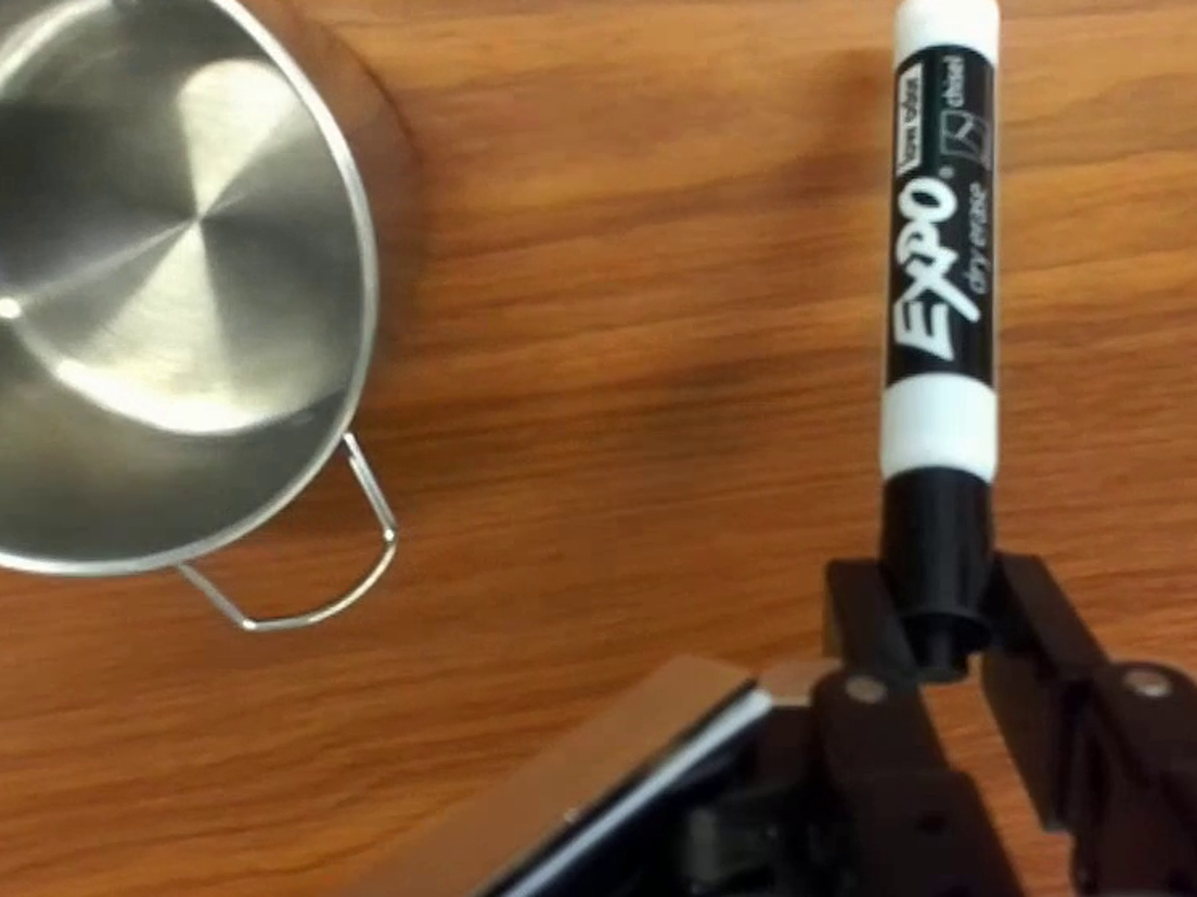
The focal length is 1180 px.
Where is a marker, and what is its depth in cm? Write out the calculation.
Position in the image: (943, 148)
Endpoints: (887, 329), (995, 330)
Apparent size = √((995 - 887)² + (330 - 329)²) = 108 px
Actual size ≈ 1.6 cm
Depth = focal length · actual size / apparent size = 1180 · 1.6 / 108 = 17.5 cm
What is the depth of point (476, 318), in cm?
25.6
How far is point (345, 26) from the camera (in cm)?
23.4
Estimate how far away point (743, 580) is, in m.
0.28
